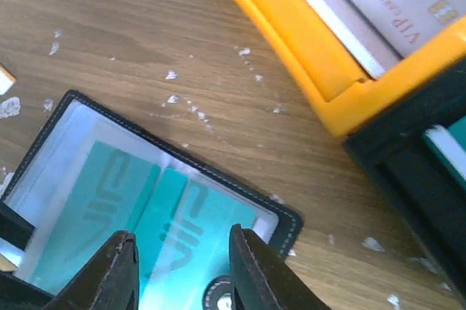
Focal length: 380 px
- Which way, left or right, should you tell someone standing in front of the camera and facing it to turn so the teal credit card @ column 109, row 196 is straight ahead?
- Right
- If a marble started at the card holder @ column 96, row 177 and rolled straight toward the right edge of the photo, would it cross the photo's centre line?
- Yes
